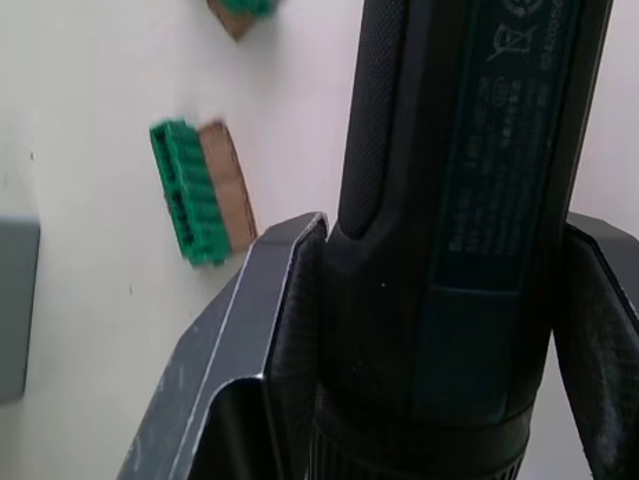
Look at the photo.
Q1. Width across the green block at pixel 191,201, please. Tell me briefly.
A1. The green block at pixel 191,201: about 14mm.

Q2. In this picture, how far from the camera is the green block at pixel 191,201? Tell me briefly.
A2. Around 168mm.

